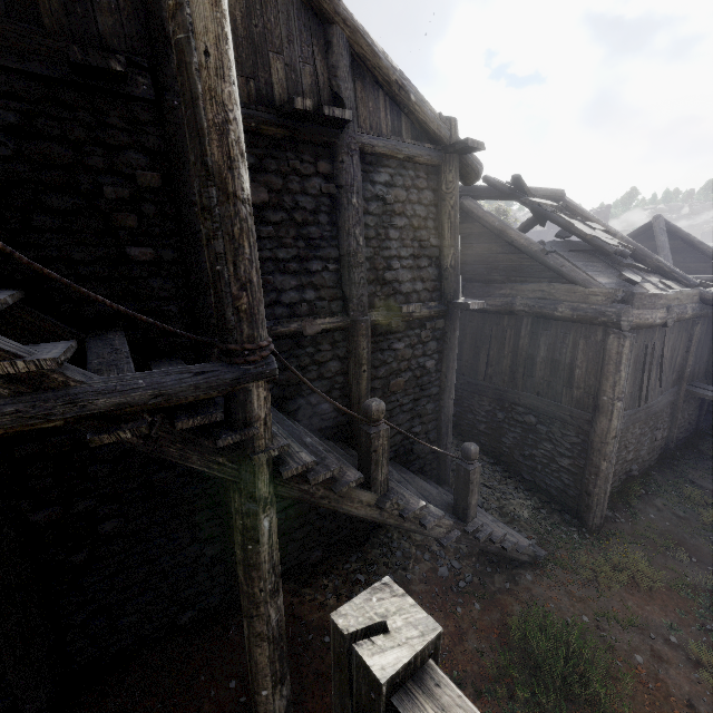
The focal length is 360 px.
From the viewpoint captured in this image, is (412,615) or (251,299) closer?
(412,615)

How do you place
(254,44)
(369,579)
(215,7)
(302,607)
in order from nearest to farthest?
1. (215,7)
2. (254,44)
3. (302,607)
4. (369,579)

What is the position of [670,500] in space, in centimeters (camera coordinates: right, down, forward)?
(821, 377, 933)

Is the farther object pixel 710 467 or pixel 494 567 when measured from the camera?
pixel 710 467

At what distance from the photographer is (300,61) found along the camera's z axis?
5.09 metres

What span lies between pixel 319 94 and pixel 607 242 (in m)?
7.43

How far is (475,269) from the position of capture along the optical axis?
1081 centimetres

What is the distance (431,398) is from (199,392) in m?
5.95

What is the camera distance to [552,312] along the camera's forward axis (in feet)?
28.8

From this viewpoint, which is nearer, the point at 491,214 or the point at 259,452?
the point at 259,452

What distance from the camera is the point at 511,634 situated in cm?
580

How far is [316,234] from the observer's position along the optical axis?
225 inches

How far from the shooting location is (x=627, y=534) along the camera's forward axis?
8.28 m

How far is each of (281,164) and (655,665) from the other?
31.8 feet

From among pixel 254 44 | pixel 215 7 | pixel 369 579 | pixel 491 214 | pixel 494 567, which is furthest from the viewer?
pixel 491 214

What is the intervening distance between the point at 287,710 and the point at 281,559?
238 cm

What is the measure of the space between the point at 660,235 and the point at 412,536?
18.7m

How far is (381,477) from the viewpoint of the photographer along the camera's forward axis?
4.41 metres

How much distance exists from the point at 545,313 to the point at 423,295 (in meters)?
3.78

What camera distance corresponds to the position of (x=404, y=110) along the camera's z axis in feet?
20.4

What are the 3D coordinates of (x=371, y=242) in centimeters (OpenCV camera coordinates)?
(26, -201, 628)

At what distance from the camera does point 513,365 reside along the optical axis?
9828mm

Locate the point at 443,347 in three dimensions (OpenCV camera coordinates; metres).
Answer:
(1.91, -0.21, 7.80)
